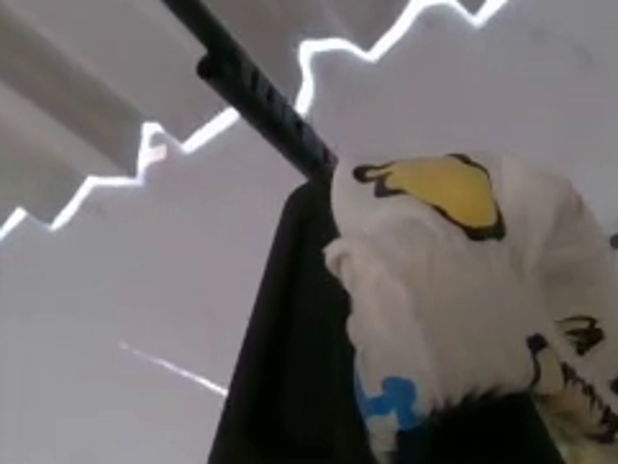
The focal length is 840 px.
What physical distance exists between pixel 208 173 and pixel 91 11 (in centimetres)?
35.9

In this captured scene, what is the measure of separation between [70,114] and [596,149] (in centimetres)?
90.4

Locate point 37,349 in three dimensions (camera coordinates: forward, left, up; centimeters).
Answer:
(156.4, 51.5, -22.3)

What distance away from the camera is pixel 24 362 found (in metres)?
1.563

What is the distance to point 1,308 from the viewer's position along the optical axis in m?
1.636

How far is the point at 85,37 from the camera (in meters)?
1.386

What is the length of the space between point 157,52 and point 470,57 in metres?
0.540

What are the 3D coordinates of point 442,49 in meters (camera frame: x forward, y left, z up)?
(1.432, -0.225, 0.310)

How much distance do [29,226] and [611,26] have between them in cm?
114.0

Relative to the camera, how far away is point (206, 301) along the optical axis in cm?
144.8

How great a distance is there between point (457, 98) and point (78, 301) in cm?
78.3

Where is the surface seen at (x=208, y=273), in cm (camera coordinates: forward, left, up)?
(146.6, 17.8, -7.2)

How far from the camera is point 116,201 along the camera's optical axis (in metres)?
1.602

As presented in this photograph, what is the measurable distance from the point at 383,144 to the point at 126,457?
0.678 m

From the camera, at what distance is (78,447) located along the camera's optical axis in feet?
4.738

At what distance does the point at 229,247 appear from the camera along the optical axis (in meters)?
1.464

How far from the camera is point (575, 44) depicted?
1333 millimetres

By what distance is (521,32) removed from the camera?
1.381 metres
